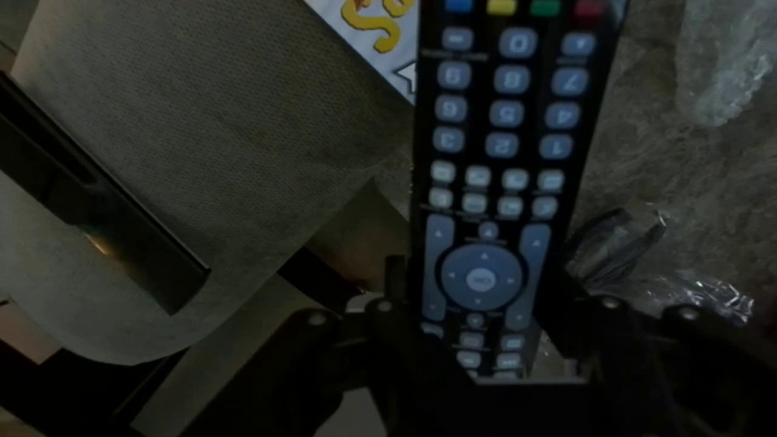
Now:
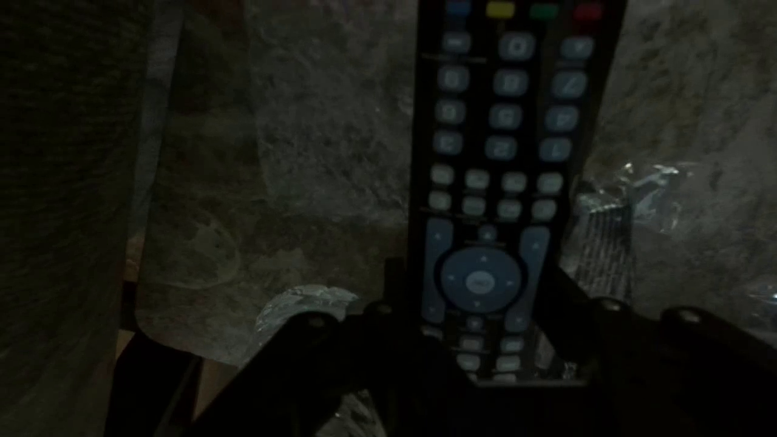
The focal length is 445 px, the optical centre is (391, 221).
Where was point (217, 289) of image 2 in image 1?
hidden
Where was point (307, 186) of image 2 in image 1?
hidden
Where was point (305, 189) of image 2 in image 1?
hidden
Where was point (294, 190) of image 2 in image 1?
hidden
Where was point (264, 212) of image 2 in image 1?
hidden
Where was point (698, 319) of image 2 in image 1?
on the gripper
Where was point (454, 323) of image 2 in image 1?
moved
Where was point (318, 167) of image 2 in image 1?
hidden
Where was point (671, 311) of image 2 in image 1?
on the gripper
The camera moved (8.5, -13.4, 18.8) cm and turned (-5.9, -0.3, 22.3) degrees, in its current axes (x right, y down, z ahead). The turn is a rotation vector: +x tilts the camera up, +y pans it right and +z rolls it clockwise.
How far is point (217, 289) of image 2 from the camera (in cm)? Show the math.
In image 1: hidden, so can't triangulate
Estimated depth ≈ 21.9 cm
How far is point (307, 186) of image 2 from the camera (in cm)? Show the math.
In image 1: hidden, so can't triangulate
Estimated depth ≈ 19.0 cm
